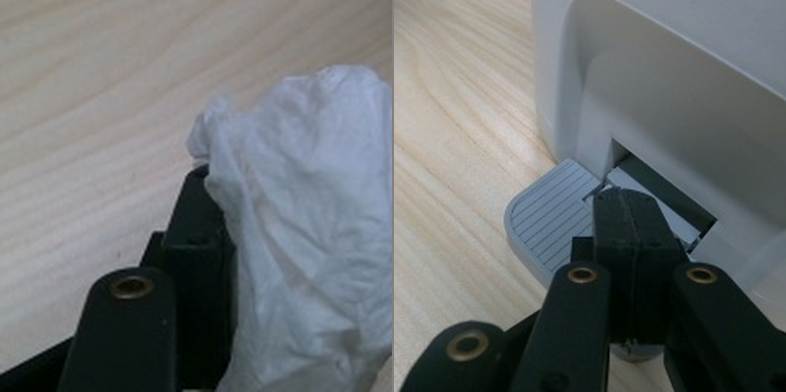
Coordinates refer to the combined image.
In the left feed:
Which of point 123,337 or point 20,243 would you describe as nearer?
point 123,337

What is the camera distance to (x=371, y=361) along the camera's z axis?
75 millimetres

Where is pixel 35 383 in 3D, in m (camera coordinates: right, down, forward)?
(-0.020, 0.024, 0.070)

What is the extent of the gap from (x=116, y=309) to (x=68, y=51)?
15.2 centimetres

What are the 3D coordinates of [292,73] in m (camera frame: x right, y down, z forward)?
(0.036, -0.045, 0.187)

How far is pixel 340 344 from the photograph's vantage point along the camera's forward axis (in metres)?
0.074

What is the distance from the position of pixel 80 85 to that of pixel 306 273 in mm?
141

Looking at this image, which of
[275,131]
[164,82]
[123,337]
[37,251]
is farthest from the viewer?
[164,82]

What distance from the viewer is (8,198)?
175 millimetres

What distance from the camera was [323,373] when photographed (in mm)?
75

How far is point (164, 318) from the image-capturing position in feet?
0.222

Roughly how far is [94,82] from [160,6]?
0.142 ft

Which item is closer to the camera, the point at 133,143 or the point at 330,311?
the point at 330,311

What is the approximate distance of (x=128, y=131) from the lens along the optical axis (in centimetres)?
18.2

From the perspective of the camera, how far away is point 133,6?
8.19 inches

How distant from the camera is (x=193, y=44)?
0.646ft
